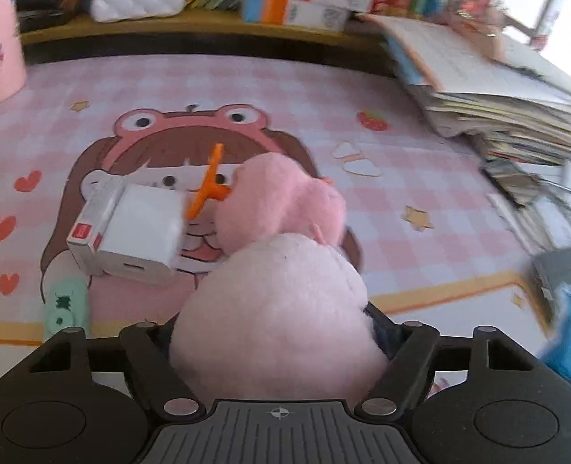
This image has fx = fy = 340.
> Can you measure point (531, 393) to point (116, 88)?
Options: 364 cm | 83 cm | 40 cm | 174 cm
40 cm
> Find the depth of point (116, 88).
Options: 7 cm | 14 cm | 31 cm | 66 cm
31 cm
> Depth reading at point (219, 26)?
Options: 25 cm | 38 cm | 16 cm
38 cm
